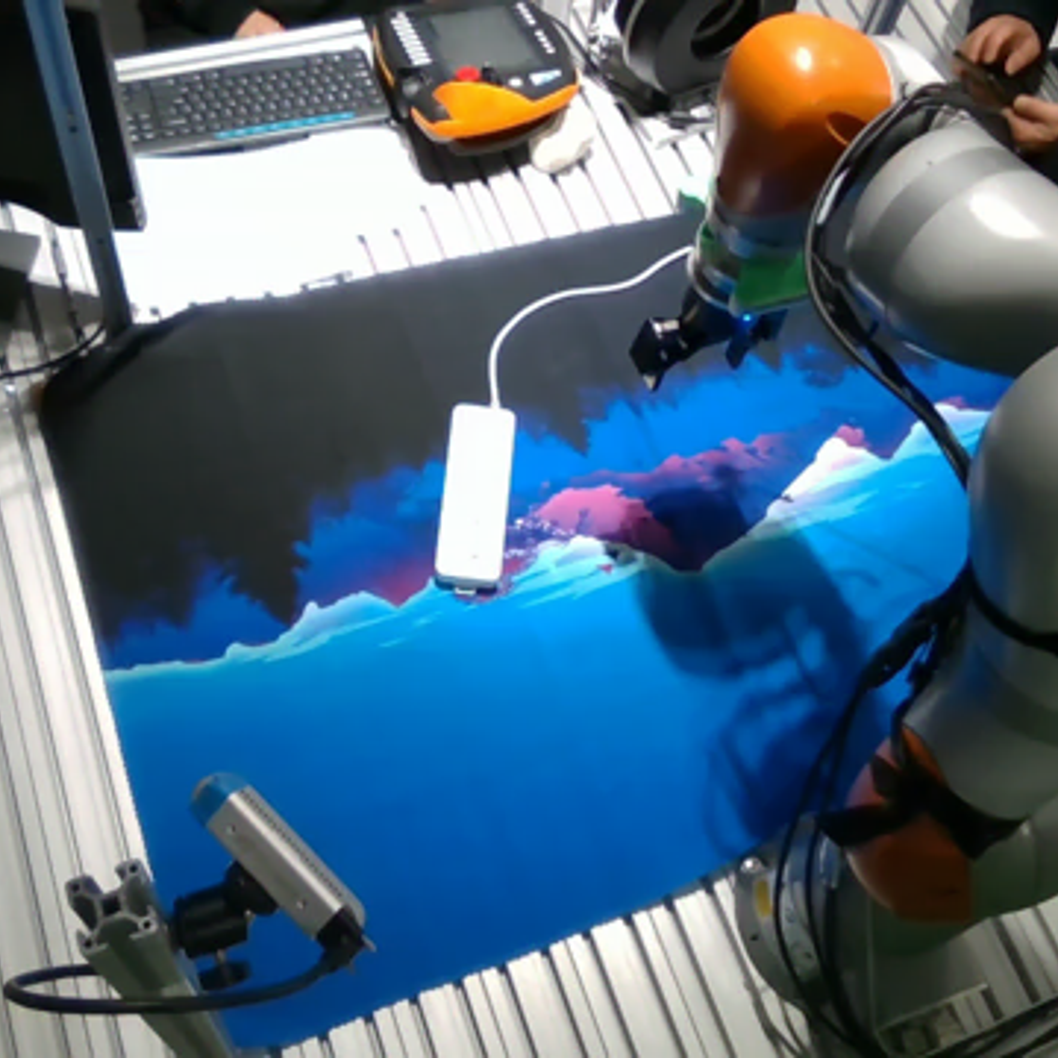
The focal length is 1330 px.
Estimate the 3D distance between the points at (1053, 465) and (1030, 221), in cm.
19.2
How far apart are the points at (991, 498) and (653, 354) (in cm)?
53.8
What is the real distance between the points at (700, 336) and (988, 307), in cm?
44.1
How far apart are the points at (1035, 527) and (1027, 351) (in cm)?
16.1
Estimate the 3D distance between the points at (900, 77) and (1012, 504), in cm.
41.5
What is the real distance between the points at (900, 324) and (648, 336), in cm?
40.1
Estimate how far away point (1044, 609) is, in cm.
78.0
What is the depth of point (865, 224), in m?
0.887
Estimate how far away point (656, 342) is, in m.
1.239
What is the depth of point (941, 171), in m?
0.857
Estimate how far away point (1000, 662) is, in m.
0.862
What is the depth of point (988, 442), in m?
0.755
